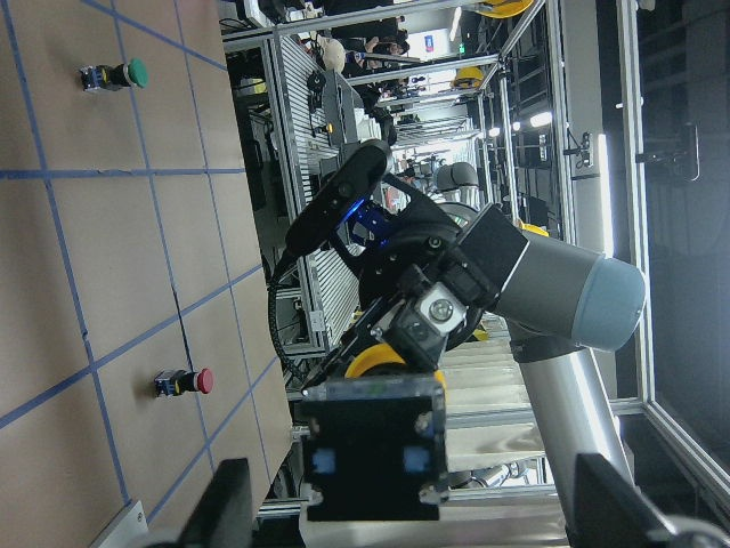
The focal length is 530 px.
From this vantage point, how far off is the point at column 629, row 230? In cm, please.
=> 132.4cm
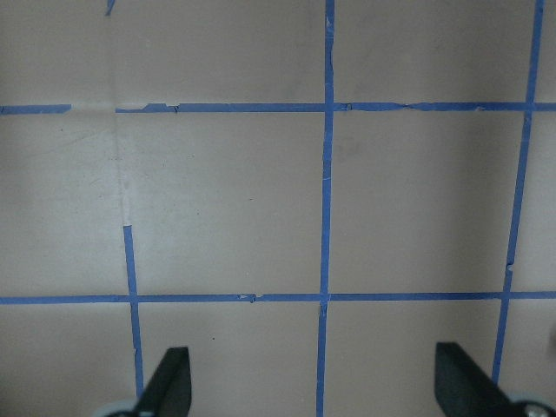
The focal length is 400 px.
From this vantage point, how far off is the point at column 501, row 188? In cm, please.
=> 49.6cm
